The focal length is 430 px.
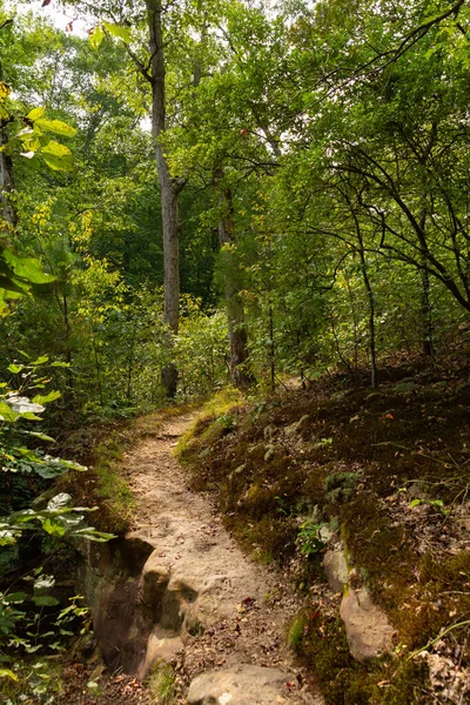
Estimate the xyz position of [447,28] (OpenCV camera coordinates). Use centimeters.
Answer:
(157, -239, 318)

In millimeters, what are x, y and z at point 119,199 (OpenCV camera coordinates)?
(-3299, -4371, 12242)

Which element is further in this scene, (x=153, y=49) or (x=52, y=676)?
(x=153, y=49)

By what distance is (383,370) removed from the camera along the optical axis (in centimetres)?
580

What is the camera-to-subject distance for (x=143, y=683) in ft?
10.4

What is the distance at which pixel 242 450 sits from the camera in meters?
5.38

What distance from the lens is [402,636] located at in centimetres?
215

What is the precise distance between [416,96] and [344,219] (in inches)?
51.1

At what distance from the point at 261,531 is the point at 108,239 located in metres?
20.1

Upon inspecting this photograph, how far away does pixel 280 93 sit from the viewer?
21.0ft

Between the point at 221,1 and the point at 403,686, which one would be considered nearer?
the point at 403,686

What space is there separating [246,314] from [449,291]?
160 inches

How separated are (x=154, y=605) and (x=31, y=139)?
12.7 ft

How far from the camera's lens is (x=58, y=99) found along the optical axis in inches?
874

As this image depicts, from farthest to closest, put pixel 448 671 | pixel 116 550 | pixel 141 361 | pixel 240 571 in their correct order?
pixel 141 361 → pixel 116 550 → pixel 240 571 → pixel 448 671

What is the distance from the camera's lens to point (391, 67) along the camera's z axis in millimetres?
3598

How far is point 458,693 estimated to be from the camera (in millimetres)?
1785

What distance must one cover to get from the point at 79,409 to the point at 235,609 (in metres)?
4.86

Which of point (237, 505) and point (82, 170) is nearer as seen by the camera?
point (237, 505)

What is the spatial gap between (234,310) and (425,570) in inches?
263

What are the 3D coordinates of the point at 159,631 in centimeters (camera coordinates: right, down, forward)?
(-62, 228, 351)

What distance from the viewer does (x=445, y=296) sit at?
485 centimetres

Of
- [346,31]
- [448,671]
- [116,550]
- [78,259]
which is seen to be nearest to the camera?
[448,671]
